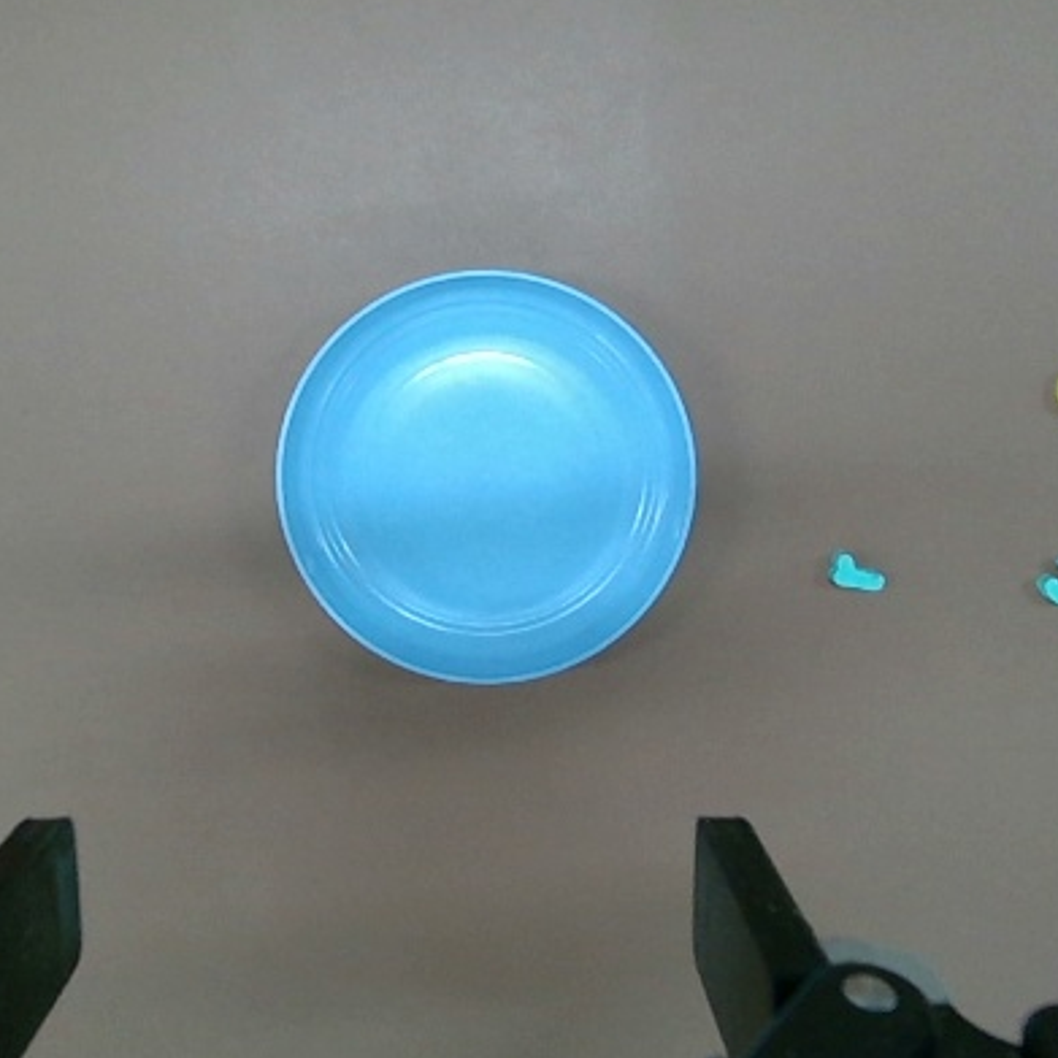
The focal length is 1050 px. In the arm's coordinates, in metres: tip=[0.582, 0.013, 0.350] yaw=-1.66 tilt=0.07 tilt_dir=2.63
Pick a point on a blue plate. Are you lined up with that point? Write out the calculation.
Blue plate: pixel (485, 445)
Going straight down, the gripper lands at: (455, 462)
Error right in the image: about 0.014 m
Error up in the image: about 0.008 m
Image right, in the arm's axes = (cos(yaw), sin(yaw)) = (cos(-1.66), sin(-1.66)) = (-0.089, -0.996)
Image up, in the arm's axes = (-sin(yaw), cos(yaw)) = (0.996, -0.089)
Move = error right * image right + error up * image up = 0.014 * (-0.089, -0.996) + 0.008 * (0.996, -0.089) = (0.007, -0.015) m
Target = tip + move = (0.582, 0.013) + (0.007, -0.015) = (0.589, -0.002) m
Length of the move = sqrt(0.007^2 + (-0.015)^2) = 0.017 m
Lined up (within 0.02 m)? 0.017 < 0.02, so yes
